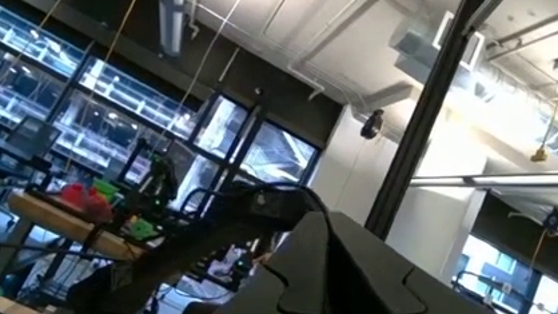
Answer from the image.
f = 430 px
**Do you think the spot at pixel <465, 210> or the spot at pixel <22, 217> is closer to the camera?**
spot at pixel <22, 217>

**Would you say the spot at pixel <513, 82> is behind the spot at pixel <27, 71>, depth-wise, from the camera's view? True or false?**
false

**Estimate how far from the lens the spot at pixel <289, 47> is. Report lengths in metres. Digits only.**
4.37

